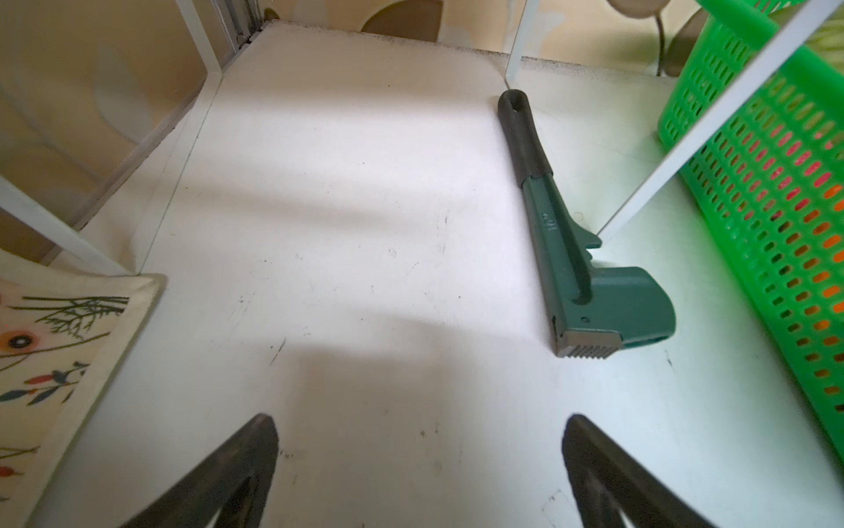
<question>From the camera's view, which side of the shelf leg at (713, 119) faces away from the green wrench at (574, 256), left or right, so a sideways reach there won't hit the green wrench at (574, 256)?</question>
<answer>right</answer>
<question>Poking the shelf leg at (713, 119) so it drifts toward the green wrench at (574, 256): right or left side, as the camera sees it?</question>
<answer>right</answer>
